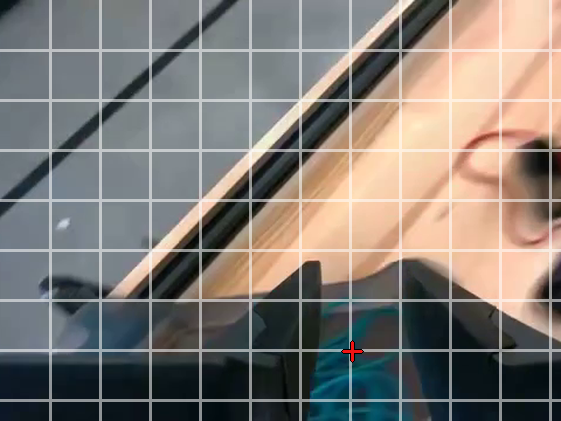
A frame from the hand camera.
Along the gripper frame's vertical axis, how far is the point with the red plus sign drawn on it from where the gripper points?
Down 10.4 cm.
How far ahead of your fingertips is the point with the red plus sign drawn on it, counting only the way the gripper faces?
9.3 cm.
